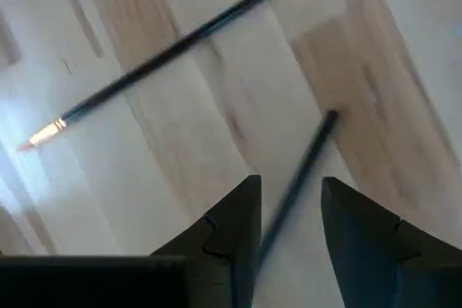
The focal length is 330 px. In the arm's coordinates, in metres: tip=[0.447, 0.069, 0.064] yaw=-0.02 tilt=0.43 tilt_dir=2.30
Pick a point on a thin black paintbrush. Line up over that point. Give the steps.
Thin black paintbrush: at (76, 113)
Where the gripper would land: (314, 177)
Offset right in the image ≈ -0.128 m
Offset up in the image ≈ 0.031 m
Image right, in the arm's axes = (cos(yaw), sin(yaw)) = (cos(-0.02), sin(-0.02)) = (1.000, -0.020)
Image up, in the arm's axes = (-sin(yaw), cos(yaw)) = (0.020, 1.000)
Move = offset right × image right + offset up × image up = -0.128 × (1.000, -0.020) + 0.031 × (0.020, 1.000) = (-0.127, 0.034) m
Goal = tip + move = (0.447, 0.069) + (-0.127, 0.034) = (0.320, 0.103) m
Distance to move = √((-0.127)² + 0.034²) = 0.131 m
Lined up to begin with (within 0.02 m)? 0.131 ≥ 0.02, so no
